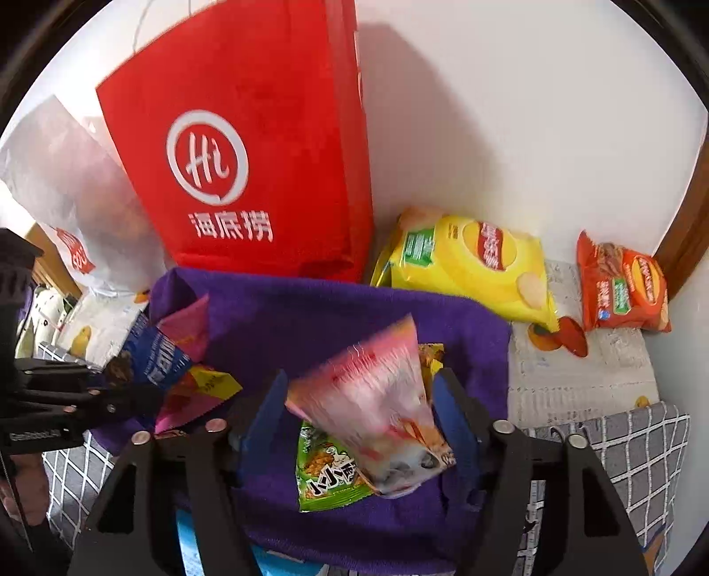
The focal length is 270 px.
[request] Point 455,107 is how far from the camera? Give it in mm. Digits only.
[reply] 194
[request] Please tell me the depth of point 208,155 as seen from the camera. Give it in mm. Digits only.
[reply] 159
[request] Between point 276,129 and point 400,169, what's closest to the camera?
[reply] point 276,129
[request] In terms of distance to the camera, which is greater: point 291,390 or point 143,221?
[reply] point 143,221
[request] For this image, determine the depth of point 428,464. Give it in mm. Digits only.
[reply] 116
[request] What is the Euclidean distance between point 276,129 and point 143,221? Give it in mm. Digits only.
[reply] 237
[request] Based on this photo, what's the distance between point 400,169 and point 208,155? Give it in mm. Digits only.
[reply] 186
